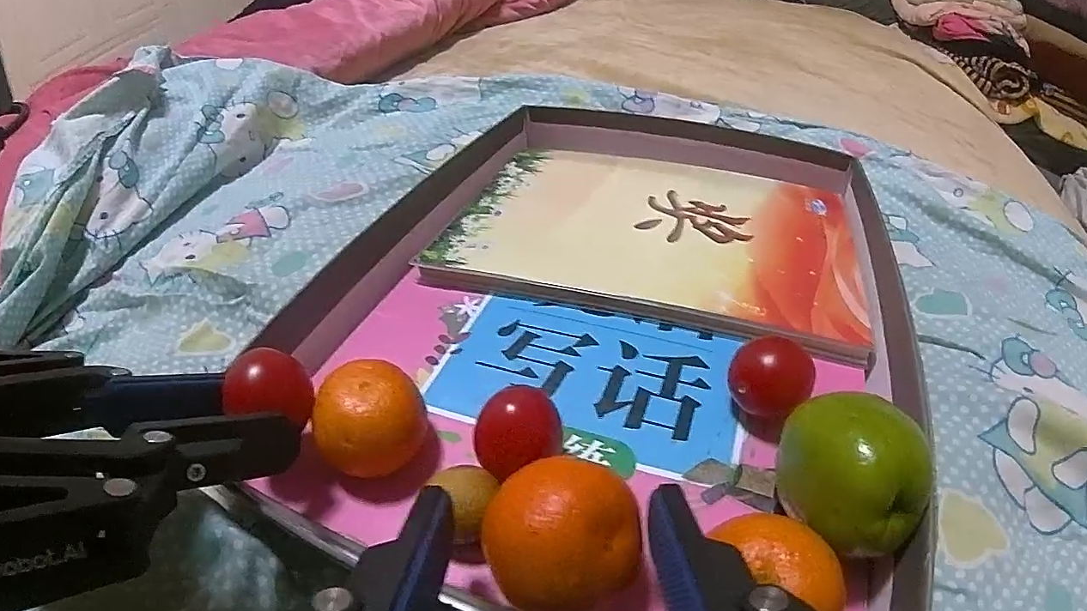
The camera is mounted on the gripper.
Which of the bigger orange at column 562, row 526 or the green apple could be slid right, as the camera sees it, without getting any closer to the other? The green apple
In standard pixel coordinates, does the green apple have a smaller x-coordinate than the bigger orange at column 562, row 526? No
